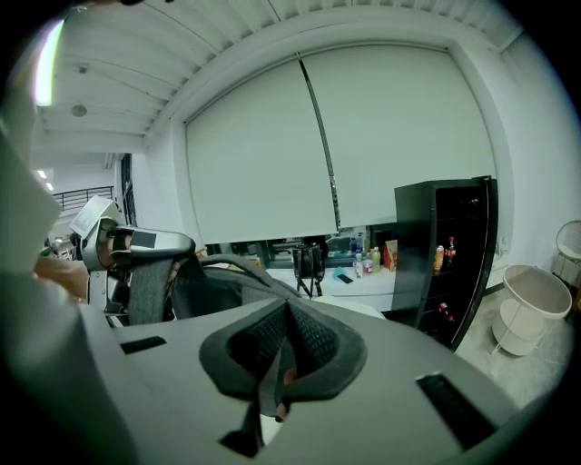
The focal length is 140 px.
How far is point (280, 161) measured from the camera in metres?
1.126

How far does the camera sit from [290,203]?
3.848 ft

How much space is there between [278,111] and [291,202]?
2.817 feet

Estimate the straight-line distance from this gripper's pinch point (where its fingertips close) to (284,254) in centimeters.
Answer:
162.4

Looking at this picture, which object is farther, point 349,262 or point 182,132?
point 182,132

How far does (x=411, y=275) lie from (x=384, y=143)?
36.76 inches

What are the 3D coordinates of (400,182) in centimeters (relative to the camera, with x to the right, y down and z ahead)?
(84.4, -34.9, 83.6)

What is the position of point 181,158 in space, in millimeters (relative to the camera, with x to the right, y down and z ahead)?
(-1438, -941, 1453)

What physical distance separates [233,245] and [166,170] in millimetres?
1565

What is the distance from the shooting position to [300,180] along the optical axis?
1.104 m

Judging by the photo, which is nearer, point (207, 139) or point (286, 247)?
point (207, 139)

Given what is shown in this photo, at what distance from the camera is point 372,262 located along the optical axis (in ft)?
3.161

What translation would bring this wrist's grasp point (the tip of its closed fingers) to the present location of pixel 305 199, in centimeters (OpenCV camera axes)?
(14.9, -29.6, 101.6)

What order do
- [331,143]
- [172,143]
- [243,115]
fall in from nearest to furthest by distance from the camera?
[331,143] < [243,115] < [172,143]

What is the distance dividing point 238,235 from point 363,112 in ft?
5.373

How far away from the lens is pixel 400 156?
0.796m

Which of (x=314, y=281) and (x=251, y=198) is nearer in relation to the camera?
(x=314, y=281)

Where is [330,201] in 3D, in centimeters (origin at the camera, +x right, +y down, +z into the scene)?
(33.8, -21.8, 105.5)

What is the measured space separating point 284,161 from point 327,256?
1035mm

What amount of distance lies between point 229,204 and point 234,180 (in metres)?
0.269

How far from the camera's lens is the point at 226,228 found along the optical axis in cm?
148.6

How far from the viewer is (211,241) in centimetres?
163.1

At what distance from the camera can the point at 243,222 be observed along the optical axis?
4.549 feet

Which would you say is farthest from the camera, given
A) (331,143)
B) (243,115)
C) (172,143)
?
(172,143)

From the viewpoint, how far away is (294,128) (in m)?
1.021

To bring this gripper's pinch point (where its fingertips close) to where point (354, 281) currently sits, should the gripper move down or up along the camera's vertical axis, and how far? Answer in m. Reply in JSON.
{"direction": "down", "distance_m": 0.355}

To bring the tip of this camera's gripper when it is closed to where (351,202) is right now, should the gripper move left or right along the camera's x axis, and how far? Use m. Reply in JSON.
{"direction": "right", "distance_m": 0.499}
